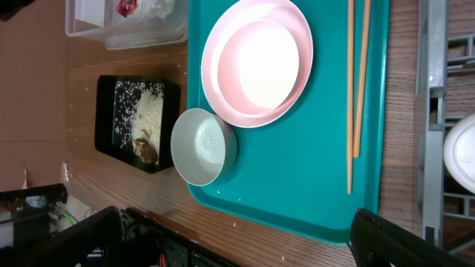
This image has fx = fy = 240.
Q: Left or right: where is the teal tray at (283, 191) relative to the jaws?
A: right
Q: Estimate how much forward motion is left before the fingertips draw level with the teal tray at (283, 191). Round it.
A: 0.20 m
